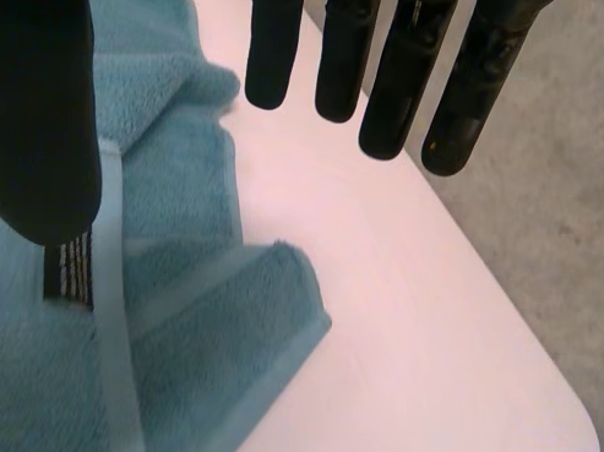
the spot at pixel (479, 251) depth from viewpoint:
673mm
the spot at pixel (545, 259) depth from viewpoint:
632mm
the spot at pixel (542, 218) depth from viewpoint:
624mm
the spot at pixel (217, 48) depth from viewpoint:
515mm
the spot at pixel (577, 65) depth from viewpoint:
564mm
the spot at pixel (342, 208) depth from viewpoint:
517mm
